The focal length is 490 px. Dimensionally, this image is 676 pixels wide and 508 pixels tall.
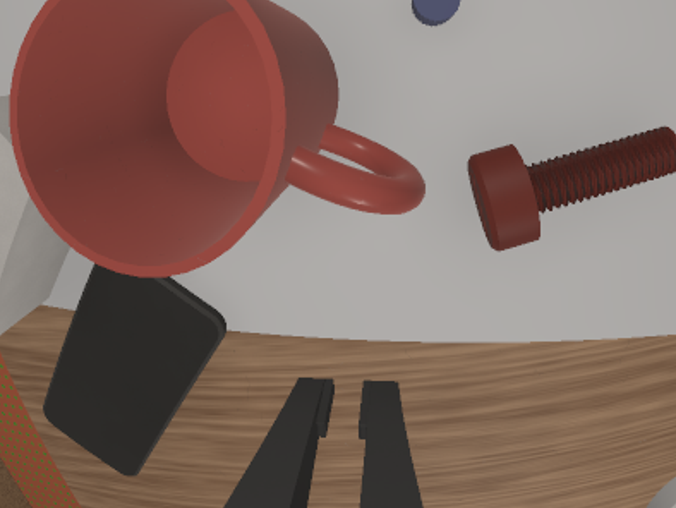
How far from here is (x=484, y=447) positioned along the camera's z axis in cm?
24.6

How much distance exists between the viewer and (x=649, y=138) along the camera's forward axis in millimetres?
157

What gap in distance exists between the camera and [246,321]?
9.06 inches

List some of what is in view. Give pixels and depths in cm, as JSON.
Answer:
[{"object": "cap", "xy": [434, 0], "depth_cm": 15.3}, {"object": "bolt", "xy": [561, 181], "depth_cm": 16.4}, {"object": "phone", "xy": [129, 364], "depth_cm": 23.9}, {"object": "mug", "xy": [181, 115], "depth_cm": 19.4}]

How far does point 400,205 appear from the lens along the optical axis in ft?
0.405

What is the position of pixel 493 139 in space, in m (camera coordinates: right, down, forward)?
(0.062, -0.046, 0.187)

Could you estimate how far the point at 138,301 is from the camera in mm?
224

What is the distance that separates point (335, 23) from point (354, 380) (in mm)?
163

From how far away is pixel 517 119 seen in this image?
0.183 metres

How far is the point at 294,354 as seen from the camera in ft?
0.771

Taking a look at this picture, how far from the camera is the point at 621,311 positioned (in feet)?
0.683

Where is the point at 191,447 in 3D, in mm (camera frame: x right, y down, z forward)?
(-88, 114, 268)
